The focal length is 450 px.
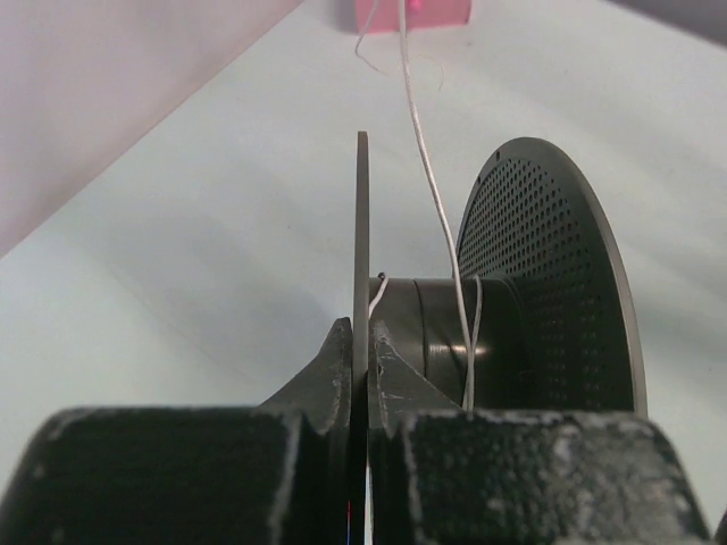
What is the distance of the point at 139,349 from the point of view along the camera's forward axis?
44.7cm

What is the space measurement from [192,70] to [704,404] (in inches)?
26.61

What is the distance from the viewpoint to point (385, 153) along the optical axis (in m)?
0.520

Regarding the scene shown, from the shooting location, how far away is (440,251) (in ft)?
1.529

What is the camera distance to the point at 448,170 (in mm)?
505

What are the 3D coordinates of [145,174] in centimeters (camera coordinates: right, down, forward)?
(-26.8, -12.3, 53.4)

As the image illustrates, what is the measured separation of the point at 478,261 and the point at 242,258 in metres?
0.323

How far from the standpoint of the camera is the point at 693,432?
38.4cm

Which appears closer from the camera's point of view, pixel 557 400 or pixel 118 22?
pixel 557 400

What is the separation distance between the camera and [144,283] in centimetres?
47.6

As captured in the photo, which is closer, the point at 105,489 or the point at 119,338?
the point at 105,489

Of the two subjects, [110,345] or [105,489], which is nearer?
[105,489]

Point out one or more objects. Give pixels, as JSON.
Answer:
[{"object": "pink tray", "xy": [436, 14]}, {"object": "cable", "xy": [441, 214]}]

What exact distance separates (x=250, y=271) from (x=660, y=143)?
0.483 metres

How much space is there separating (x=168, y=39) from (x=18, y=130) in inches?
7.62

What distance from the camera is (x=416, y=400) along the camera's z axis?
82 mm

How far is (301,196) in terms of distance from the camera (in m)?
0.505

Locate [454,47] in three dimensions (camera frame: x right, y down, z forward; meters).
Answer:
(0.115, -0.301, 0.580)
